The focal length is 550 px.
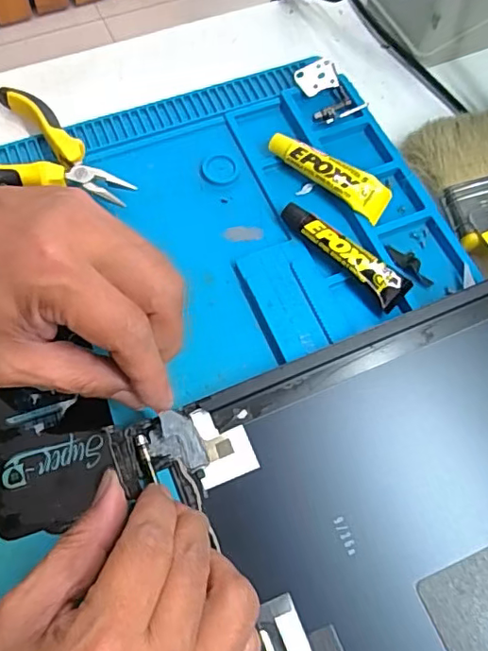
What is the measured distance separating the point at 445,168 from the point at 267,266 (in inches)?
5.24

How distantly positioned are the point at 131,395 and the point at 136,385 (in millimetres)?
18

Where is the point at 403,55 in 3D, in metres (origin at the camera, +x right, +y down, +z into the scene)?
(0.117, -0.199, 0.407)

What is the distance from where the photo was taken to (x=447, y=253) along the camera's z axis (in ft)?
1.155

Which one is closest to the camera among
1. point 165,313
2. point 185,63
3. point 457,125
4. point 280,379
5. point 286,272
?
point 165,313

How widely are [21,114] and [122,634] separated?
0.316 meters

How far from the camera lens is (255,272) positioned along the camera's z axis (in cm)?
32.7

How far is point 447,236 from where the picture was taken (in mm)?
351

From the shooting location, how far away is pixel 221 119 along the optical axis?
1.211 feet

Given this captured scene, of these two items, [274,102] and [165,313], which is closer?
[165,313]

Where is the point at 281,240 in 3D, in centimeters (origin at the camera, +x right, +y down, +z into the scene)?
(2.3, -5.2, 33.9)

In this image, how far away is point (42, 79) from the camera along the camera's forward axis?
14.69 inches

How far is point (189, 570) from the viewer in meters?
0.217

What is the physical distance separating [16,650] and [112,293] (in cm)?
13.4

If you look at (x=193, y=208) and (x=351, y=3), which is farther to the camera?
(x=351, y=3)

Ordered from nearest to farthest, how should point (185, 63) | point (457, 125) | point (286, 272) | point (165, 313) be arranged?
1. point (165, 313)
2. point (286, 272)
3. point (457, 125)
4. point (185, 63)

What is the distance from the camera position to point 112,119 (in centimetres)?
36.2

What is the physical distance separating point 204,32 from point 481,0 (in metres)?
0.191

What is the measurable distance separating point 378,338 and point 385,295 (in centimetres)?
3.0

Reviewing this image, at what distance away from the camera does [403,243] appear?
352mm

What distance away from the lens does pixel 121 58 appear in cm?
38.5

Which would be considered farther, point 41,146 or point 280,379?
point 41,146

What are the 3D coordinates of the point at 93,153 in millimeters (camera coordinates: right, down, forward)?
(-98, -112, 350)
